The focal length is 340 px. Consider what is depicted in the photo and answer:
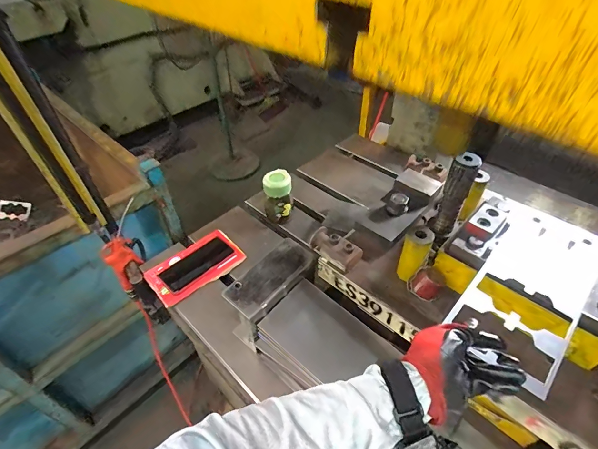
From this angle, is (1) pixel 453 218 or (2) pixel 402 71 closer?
(2) pixel 402 71

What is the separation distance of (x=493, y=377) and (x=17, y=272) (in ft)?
3.389

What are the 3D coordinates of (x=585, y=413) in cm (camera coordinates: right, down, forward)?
(37.0, 24.4, 44.4)

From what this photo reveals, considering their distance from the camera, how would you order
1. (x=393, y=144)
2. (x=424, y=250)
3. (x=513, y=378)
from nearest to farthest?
1. (x=513, y=378)
2. (x=424, y=250)
3. (x=393, y=144)

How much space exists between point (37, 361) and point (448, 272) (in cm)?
116.5

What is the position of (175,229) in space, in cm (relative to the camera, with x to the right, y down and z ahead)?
(-41.8, 1.9, 116.7)

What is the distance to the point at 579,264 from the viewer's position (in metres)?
0.488

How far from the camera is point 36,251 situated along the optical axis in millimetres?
841

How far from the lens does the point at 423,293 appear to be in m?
0.538

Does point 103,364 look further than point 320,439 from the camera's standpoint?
Yes

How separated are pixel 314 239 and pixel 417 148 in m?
0.613

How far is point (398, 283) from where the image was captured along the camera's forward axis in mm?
581

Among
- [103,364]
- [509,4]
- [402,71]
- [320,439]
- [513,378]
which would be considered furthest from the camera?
[103,364]

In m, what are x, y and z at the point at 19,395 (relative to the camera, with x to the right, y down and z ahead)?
(-0.835, 0.511, 1.026)

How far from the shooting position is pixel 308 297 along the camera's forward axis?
0.608 meters

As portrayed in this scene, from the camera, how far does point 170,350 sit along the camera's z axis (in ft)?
5.095

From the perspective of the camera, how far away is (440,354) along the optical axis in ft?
1.164

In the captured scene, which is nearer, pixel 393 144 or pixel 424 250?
pixel 424 250

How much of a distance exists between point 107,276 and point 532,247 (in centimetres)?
114.0

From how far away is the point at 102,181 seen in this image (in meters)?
1.120

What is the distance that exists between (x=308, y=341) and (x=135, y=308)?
85.3 centimetres

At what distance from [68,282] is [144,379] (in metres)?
0.667

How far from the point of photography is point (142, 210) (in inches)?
40.08
